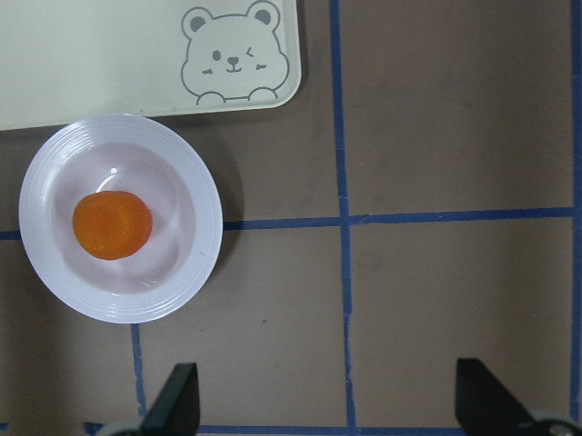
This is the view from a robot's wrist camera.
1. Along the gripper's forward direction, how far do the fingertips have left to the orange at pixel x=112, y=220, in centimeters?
Still 24.9cm.
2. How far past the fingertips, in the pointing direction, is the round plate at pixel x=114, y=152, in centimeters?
30.2cm forward.
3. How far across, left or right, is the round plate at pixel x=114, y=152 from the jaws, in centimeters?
Estimate: 20.3cm left.
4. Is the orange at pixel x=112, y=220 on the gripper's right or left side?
Left, that's it.
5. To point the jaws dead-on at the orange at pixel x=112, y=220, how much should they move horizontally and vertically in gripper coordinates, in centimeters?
Move 18.6cm left and 2.8cm up.
